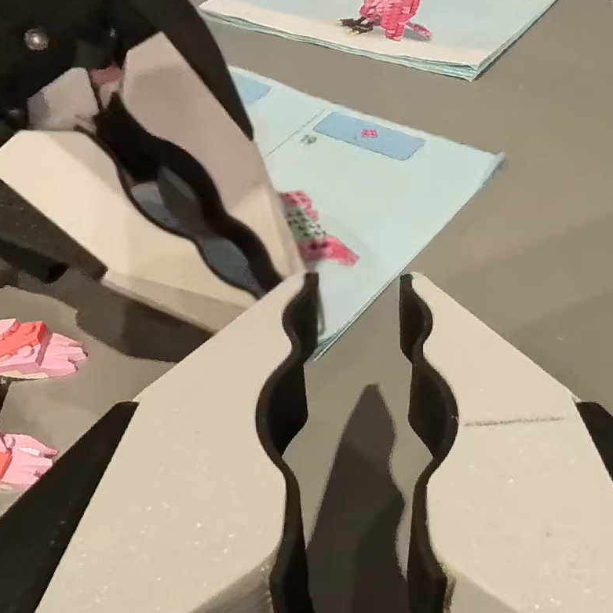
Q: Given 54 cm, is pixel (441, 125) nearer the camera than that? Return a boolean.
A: true
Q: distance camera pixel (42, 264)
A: 20.5 cm
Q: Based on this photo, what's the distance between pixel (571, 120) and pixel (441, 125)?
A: 5.7 cm
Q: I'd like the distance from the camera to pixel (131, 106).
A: 19.1 cm
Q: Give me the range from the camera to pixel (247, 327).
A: 11.5 cm
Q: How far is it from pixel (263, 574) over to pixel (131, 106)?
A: 15.6 cm
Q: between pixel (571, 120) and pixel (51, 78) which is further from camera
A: pixel (571, 120)
